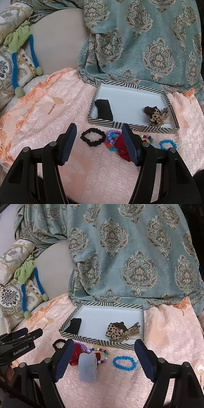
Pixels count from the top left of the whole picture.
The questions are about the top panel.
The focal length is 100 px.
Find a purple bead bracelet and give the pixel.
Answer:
[112,136]

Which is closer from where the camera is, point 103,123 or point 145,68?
point 103,123

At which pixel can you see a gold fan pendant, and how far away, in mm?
[56,102], 387 mm

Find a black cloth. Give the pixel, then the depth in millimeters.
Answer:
[104,109], 323 millimeters

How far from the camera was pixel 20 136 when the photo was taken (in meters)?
0.23

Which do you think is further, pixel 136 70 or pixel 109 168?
pixel 136 70

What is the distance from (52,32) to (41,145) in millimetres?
681

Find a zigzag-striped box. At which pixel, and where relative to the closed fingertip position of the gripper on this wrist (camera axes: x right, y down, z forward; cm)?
(133, 125), offset (9.8, 3.4, 14.2)

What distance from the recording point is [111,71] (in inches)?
20.83

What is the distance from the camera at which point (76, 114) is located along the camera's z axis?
319 millimetres

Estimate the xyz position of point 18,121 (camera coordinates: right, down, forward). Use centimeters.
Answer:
(-34.8, 8.1, 28.7)

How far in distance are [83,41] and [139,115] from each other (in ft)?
1.70

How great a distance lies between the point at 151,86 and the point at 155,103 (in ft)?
0.44

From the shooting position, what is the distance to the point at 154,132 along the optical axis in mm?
284

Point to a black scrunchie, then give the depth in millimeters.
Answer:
(93, 137), 273 millimeters

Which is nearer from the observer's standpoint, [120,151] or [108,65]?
[120,151]

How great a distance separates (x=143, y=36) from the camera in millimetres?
423

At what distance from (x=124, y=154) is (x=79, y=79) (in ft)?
1.45

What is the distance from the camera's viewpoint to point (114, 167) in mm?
203

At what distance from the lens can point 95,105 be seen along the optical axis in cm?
36.7

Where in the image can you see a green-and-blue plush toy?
(20, 39)

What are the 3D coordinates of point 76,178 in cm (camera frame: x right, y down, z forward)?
(-6.1, 18.8, 17.7)

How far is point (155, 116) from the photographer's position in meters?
0.28
